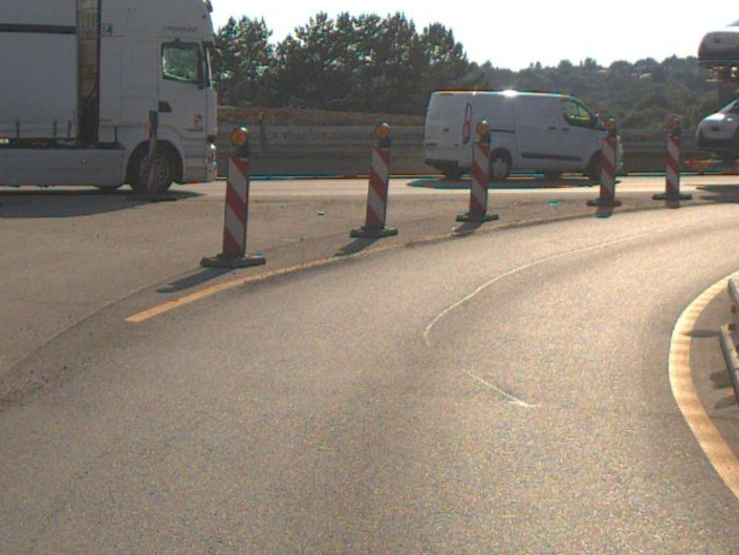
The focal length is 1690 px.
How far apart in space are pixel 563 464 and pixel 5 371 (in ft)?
12.9

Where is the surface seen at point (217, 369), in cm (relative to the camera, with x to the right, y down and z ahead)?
(-104, 60, 1156)

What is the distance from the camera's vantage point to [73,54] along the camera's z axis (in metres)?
30.0

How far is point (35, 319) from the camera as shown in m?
13.8

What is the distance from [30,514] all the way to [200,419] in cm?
254

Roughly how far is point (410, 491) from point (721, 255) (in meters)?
14.9

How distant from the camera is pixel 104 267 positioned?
18.2m

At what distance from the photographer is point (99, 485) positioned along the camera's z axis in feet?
25.0

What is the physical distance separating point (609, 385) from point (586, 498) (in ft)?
12.8

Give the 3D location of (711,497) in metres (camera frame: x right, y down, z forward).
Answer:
(1.57, 0.97, 8.20)

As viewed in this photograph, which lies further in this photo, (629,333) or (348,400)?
(629,333)

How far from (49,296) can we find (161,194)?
13671 millimetres

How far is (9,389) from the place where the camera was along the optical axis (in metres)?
10.3

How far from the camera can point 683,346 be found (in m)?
14.0

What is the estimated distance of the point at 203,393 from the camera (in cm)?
1040

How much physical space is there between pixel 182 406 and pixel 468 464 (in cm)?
202

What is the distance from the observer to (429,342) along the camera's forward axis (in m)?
13.5

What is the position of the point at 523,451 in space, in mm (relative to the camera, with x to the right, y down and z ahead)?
(799, 863, 9107)

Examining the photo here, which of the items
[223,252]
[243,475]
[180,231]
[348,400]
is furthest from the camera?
[180,231]

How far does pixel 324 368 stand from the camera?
11726 millimetres

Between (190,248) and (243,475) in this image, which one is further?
(190,248)

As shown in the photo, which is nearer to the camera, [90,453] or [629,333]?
[90,453]

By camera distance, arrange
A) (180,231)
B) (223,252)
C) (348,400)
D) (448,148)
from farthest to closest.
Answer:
1. (448,148)
2. (180,231)
3. (223,252)
4. (348,400)
